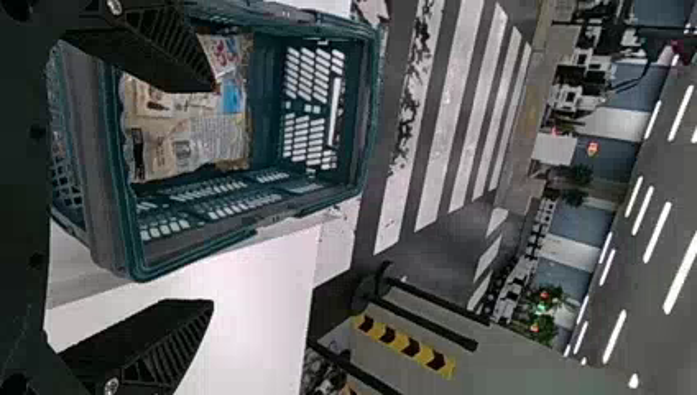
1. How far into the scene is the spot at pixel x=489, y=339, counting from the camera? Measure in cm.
about 274.1 centimeters
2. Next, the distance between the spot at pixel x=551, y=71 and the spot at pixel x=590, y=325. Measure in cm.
about 729.1 centimeters
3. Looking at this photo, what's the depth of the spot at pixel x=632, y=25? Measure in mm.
about 4904 millimeters
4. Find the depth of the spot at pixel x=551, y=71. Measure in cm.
about 675.6 centimeters
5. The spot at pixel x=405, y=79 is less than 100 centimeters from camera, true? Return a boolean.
false
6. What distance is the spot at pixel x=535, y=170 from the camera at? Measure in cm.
about 883.3 centimeters
